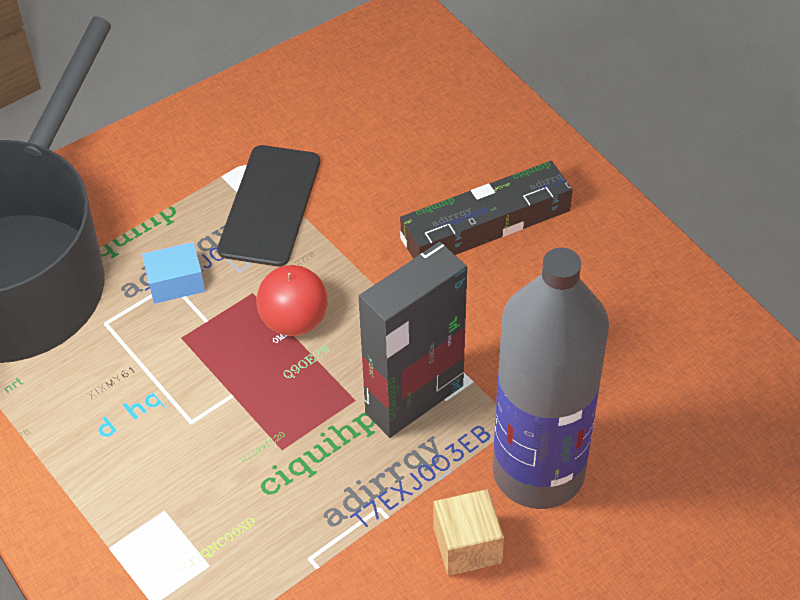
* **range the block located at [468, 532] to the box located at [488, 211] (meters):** 0.4
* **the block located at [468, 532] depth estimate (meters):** 1.3
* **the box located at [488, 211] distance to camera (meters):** 1.6
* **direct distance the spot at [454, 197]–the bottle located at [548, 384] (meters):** 0.4
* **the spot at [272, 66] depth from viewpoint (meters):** 1.8
